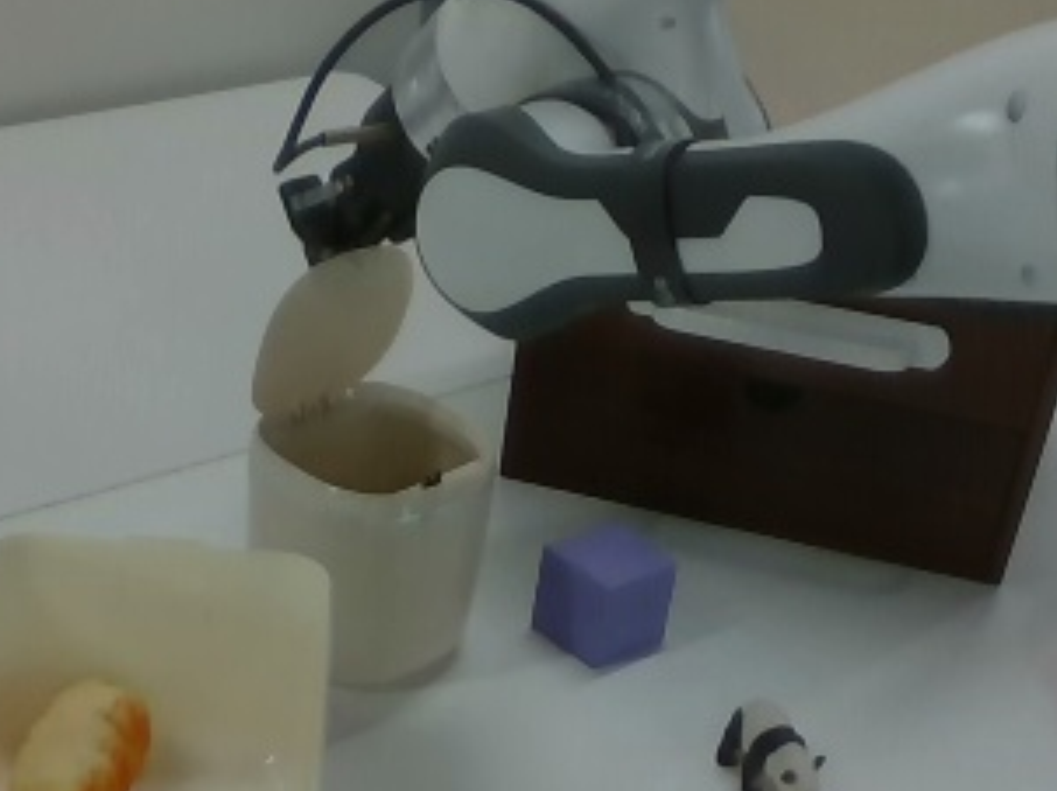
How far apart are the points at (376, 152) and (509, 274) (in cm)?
21.3
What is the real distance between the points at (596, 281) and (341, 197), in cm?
27.5
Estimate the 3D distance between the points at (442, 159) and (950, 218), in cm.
23.5
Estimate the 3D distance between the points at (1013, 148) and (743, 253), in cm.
11.1
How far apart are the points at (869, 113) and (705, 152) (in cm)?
6.9
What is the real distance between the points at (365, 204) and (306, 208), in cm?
3.3
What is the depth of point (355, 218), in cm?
116.5
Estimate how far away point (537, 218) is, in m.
0.897
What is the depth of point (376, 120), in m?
1.096
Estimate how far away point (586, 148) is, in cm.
90.7
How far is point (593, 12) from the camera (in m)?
0.943
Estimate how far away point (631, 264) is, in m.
0.876
